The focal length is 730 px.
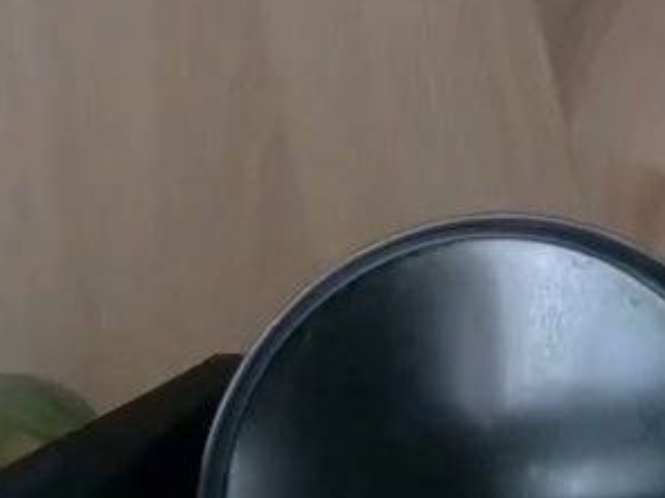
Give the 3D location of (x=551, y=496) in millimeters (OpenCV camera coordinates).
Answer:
(24, 28, 78)

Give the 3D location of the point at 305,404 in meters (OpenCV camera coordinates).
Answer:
(-0.003, 0.018, 0.083)

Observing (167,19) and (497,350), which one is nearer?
(497,350)

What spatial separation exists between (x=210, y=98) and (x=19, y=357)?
8.3cm

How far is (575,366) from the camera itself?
79 mm

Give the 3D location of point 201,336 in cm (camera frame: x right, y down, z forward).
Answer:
(-3.3, 2.3, 19.1)

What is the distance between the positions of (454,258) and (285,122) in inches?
4.69

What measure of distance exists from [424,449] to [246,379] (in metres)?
0.02

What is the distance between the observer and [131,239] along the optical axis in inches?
7.72

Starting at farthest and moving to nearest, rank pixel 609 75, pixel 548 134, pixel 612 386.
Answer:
pixel 609 75
pixel 548 134
pixel 612 386

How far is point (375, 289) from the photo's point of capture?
8.3 centimetres

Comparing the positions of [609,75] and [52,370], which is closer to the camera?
[52,370]

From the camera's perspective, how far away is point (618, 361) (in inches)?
3.10

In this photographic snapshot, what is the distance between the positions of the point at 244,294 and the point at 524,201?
76mm

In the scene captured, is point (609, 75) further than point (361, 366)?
Yes

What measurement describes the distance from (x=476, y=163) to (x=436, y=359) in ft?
0.37

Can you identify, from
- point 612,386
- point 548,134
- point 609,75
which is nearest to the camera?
point 612,386

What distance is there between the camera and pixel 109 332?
194 millimetres

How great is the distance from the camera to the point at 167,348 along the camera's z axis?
19.2 centimetres

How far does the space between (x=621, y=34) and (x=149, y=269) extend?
16.3 cm

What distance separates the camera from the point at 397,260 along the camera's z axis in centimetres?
8.3

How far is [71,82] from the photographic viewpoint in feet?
0.66

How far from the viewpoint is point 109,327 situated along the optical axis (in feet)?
0.64
